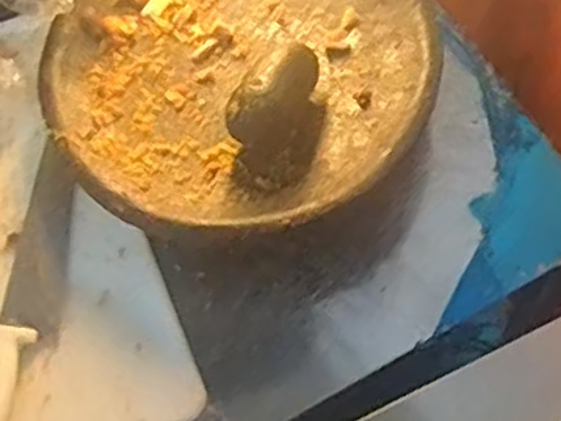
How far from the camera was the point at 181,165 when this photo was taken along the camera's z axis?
69.4 centimetres

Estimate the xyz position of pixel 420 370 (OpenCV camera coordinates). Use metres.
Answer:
(0.114, 0.131, 0.658)

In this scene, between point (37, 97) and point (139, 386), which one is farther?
point (37, 97)

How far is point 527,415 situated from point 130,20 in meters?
0.493

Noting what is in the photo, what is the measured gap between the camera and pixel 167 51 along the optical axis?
0.761 metres

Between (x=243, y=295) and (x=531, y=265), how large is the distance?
9.69 inches

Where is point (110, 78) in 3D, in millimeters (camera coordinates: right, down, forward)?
(-149, -116, 737)

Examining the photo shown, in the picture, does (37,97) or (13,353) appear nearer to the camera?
(13,353)

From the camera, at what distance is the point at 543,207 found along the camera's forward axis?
27.66 inches

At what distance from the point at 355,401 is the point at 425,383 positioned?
5.9 centimetres

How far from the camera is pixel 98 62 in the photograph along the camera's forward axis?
0.740 meters

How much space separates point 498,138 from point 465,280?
0.144 meters

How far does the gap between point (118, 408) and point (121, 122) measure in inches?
9.60

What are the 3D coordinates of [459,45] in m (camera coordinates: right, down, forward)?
(0.166, -0.152, 0.760)

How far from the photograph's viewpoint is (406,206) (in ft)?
2.362

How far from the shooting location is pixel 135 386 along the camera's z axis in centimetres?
65.6

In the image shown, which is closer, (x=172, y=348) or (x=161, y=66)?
(x=172, y=348)

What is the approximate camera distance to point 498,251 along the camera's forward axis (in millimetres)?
687

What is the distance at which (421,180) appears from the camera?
0.731m

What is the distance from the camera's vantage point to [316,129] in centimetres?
69.2

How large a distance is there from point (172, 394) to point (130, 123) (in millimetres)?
235
